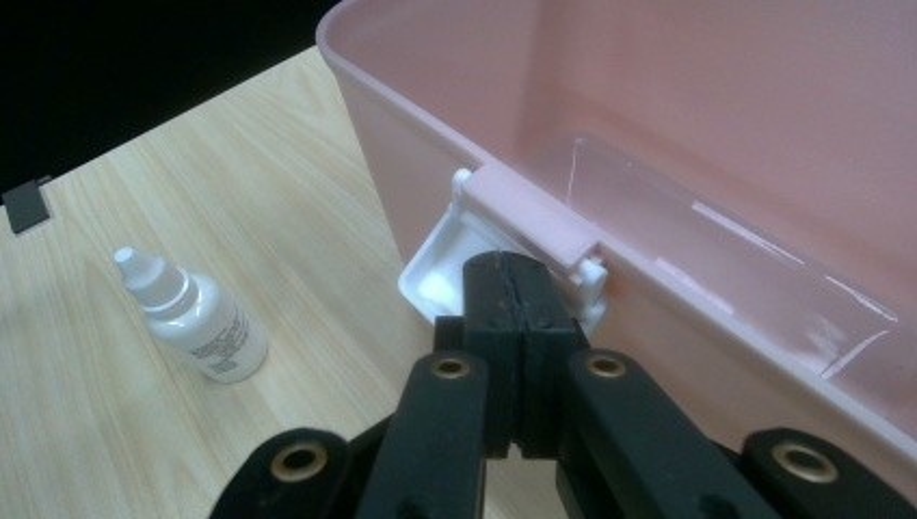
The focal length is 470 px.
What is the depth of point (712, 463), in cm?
5.1
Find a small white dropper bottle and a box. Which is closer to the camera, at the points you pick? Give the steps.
Small white dropper bottle: pixel (195, 316), depth ≈ 18.6 cm
Box: pixel (693, 139), depth ≈ 25.4 cm
Compare the depths: 18.6 < 25.4
Answer: small white dropper bottle
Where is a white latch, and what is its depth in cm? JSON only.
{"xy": [437, 280], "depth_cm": 10.6}
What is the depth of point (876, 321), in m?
0.212
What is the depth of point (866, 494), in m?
0.050
